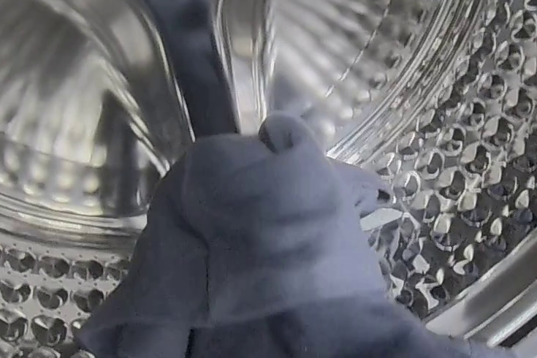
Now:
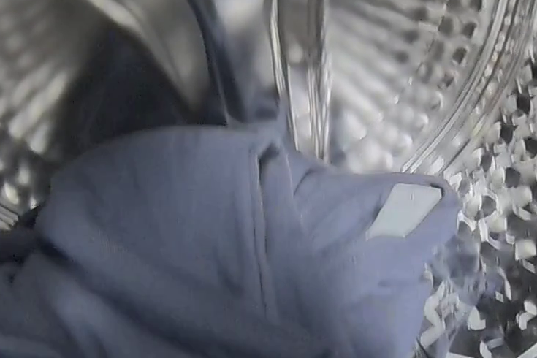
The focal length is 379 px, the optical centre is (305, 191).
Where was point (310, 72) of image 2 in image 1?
[254, 64]
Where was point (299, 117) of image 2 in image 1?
[243, 109]
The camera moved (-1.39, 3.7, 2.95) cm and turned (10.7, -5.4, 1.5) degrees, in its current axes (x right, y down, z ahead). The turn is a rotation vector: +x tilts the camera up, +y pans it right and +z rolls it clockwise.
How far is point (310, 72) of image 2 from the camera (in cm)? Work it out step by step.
In image 1: (254, 64)
Lens distortion: small
Corrected for the turn = (254, 64) rotated by (-10.7, 5.4, -1.5) degrees = (289, 140)
Parallax in y = 140 − 72 = 68 px
Pixels from centre = 140 − 191 = -51 px
Depth = (focal length × move down − pixels from centre × move ahead) ÷ parallax = (379 × 3.7 − (-51) × 2.95) ÷ 68 = (1402.3 − (-150.45)) ÷ 68 = 1552.75 ÷ 68 = 22.8 cm
